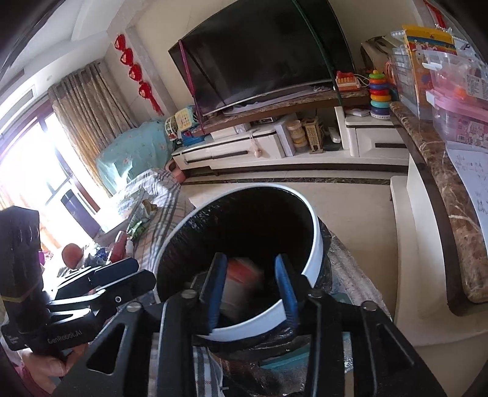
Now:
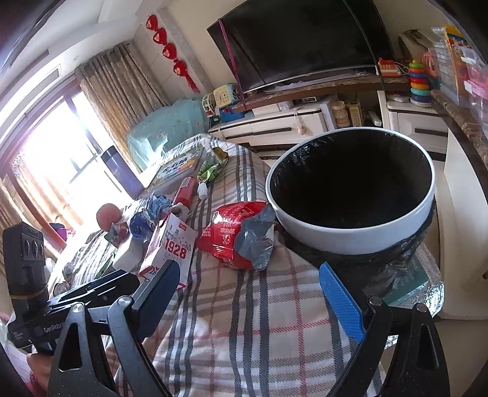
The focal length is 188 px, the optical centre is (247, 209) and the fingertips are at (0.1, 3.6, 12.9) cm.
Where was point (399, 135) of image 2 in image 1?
[298, 195]
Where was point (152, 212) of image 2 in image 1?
[97, 260]
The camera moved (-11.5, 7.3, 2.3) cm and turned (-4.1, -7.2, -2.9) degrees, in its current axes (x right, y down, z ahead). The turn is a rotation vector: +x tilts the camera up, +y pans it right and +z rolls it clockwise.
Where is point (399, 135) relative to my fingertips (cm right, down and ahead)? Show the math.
Same point in image 1: (298, 195)
Lens distortion: too large to triangulate
Estimated depth ≈ 17.2 cm
Right of the camera ≈ 20.0 cm
Down from the camera ≈ -9.8 cm
From the fingertips = (right, down, depth) - fingertips = (20.0, -9.8, 17.2) - (0.1, 3.6, 12.9) = (19.9, -13.4, 4.3) cm
Between the fingers? no
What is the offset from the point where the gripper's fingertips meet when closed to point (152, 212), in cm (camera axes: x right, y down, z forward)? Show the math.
Same point in image 1: (97, 260)
Lens distortion: too large to triangulate
Estimated depth ≈ 25.2 cm
Right of the camera ≈ -14.1 cm
Down from the camera ≈ 0.4 cm
From the fingertips = (right, down, depth) - fingertips = (-14.1, 0.4, 25.2) - (0.1, 3.6, 12.9) = (-14.2, -3.2, 12.3) cm
Between the fingers? no
